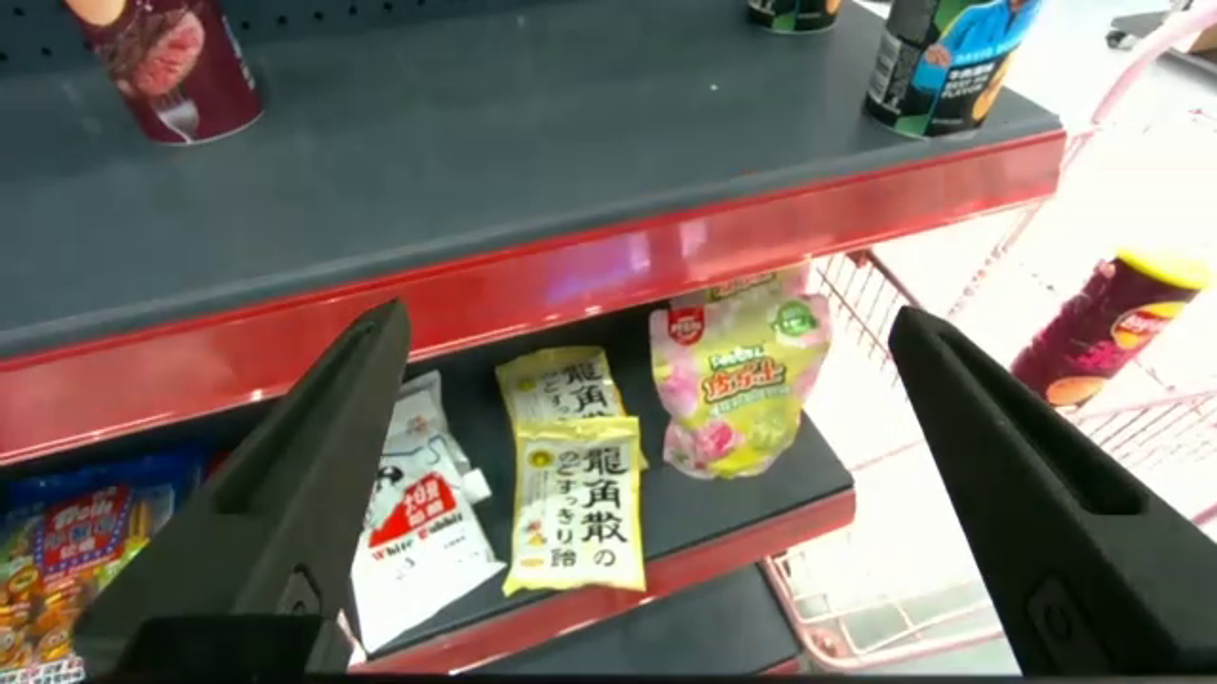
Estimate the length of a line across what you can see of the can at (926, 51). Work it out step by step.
Physical size ≈ 6.2 cm
Endpoints: (883, 37), (1002, 77)
Size in pixels = √((1002 - 883)² + (77 - 37)²) = 126 px
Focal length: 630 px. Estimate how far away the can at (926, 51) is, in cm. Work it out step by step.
Depth = focal length · physical size / size in pixels = 630 · 6.2 / 126 = 31.0 cm
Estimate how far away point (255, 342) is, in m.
0.26
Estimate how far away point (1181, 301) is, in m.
0.45
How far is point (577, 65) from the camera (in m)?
0.41
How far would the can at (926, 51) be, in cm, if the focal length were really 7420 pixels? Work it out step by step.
Depth = focal length · physical size / size in pixels = 7420 · 6.2 / 126 = 365.1 cm
